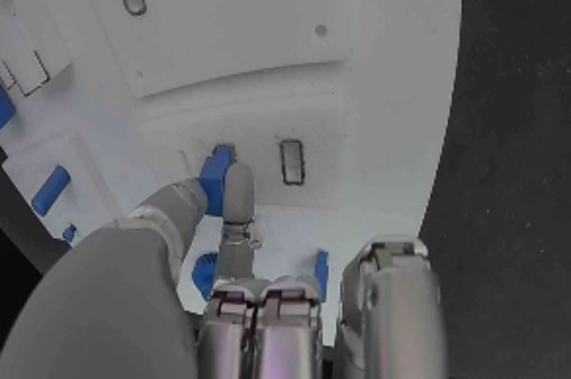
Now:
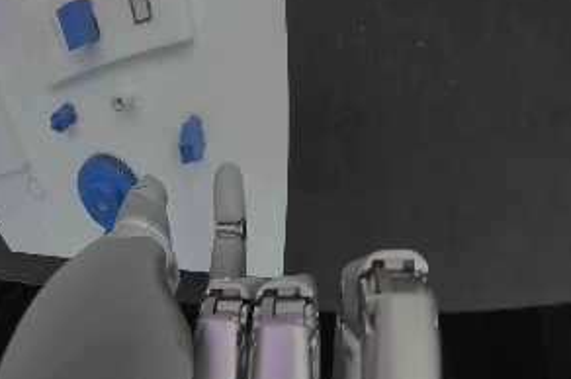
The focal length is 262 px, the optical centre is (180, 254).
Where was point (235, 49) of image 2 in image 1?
[375, 216]
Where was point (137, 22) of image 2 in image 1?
[287, 182]
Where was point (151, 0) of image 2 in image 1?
[306, 170]
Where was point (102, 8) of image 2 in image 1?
[249, 161]
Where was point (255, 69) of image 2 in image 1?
[388, 232]
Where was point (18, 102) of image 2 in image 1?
[130, 198]
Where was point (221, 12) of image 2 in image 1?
[372, 186]
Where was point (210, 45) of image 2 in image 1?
[353, 209]
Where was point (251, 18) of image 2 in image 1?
[397, 196]
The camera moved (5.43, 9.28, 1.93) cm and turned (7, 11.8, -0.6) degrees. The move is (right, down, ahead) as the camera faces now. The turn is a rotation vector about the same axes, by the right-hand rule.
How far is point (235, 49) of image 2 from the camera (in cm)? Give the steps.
Match in image 1: (375, 216)
Lens distortion: too large to triangulate
Estimated depth ≈ 12.9 cm
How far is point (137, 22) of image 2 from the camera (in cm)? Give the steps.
Match in image 1: (287, 182)
Lens distortion: too large to triangulate
Estimated depth ≈ 12.6 cm
